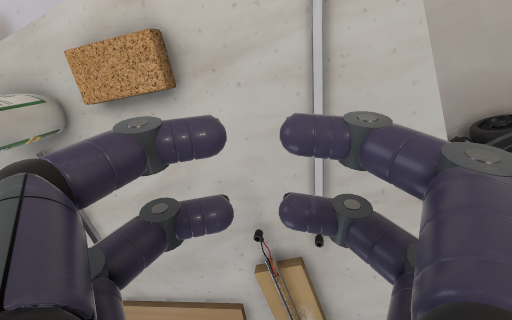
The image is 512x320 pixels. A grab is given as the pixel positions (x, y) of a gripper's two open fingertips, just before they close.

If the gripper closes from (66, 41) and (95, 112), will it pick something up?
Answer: No

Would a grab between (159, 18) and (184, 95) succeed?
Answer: No

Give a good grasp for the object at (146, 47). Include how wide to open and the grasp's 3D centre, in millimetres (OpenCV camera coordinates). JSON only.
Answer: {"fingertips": [[113, 30], [138, 104]], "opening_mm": 84, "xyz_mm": [-153, -107, 323]}

